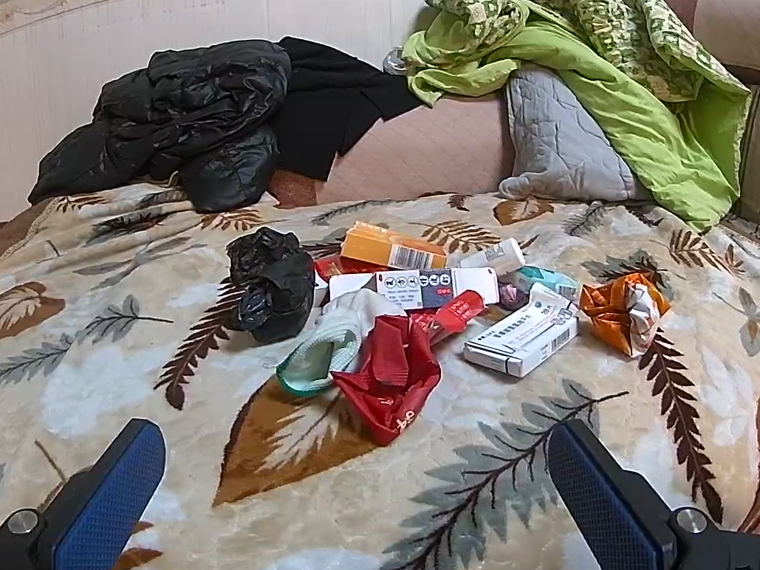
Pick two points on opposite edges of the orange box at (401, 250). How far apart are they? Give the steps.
True span ≈ 10.3 cm
Edge pixels: (345, 237), (446, 261)
Span in the image = √((446 − 345)² + (261 − 237)²) = 104 px
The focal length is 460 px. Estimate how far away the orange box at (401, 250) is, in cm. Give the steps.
Depth = focal length × true span / span in the image = 460 × 10.3 / 104 = 45.6 cm
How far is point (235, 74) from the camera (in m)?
0.727
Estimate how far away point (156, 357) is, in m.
0.339
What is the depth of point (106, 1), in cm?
79.5
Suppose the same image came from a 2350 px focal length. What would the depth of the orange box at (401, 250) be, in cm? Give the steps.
Depth = focal length × true span / span in the image = 2350 × 10.3 / 104 = 232.7 cm
